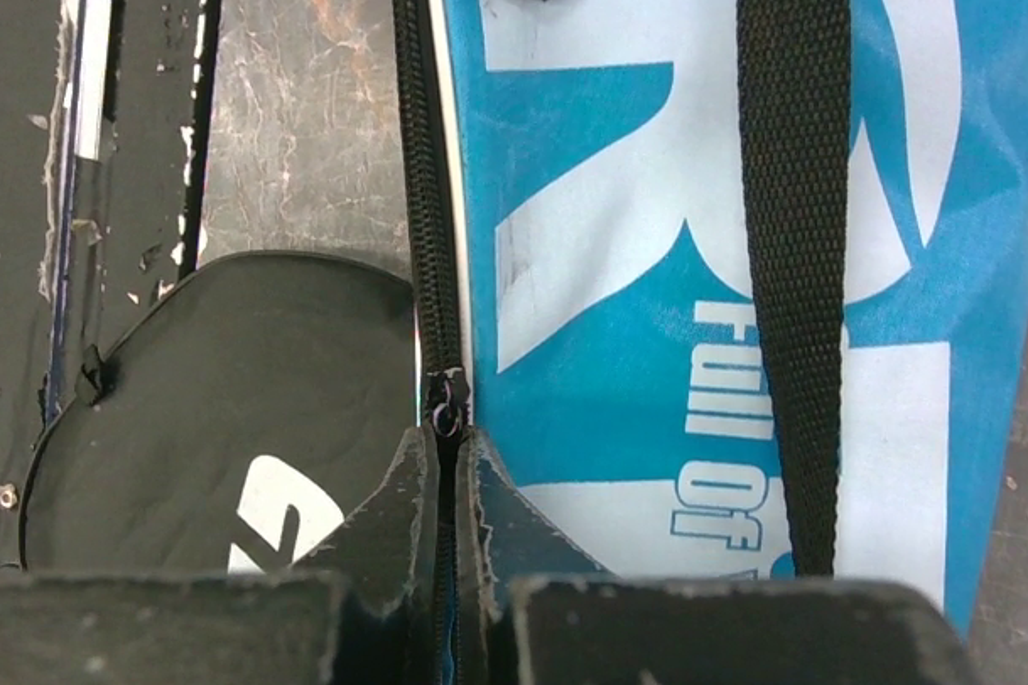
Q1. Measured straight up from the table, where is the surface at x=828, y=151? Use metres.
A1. around 0.106 m

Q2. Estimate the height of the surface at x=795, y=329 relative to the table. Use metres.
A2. around 0.099 m

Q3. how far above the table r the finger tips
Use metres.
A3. around 0.118 m

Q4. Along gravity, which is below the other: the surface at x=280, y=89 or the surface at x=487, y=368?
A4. the surface at x=280, y=89

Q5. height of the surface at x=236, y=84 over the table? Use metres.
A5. around 0.000 m

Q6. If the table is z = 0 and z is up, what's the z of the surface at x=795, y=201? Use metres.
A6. around 0.105 m

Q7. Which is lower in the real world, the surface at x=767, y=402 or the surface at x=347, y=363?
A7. the surface at x=347, y=363

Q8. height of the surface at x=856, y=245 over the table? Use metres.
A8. around 0.094 m

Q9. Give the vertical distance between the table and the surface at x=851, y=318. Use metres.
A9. around 0.092 m

